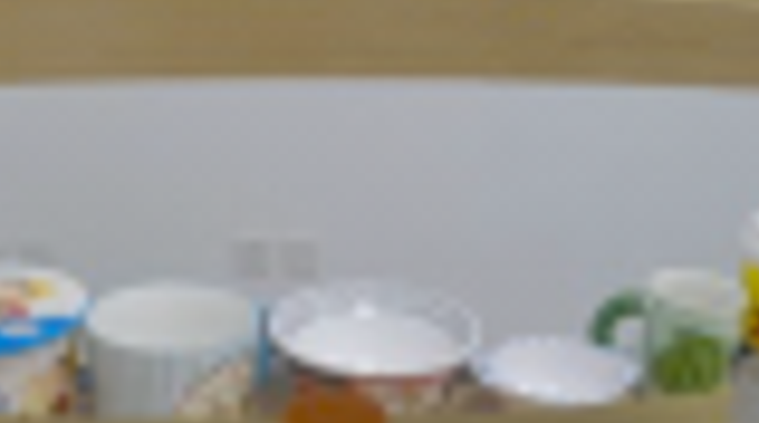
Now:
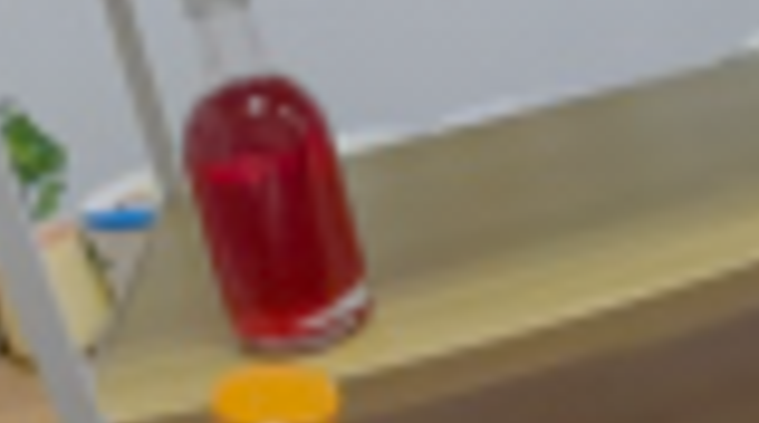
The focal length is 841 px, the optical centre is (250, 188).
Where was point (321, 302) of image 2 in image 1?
out of view
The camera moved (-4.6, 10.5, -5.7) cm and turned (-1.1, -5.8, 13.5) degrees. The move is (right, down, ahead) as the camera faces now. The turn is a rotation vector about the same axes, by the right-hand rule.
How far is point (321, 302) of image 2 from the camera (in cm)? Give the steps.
Match in image 1: out of view, so can't triangulate
Estimated depth ~ 20.9 cm
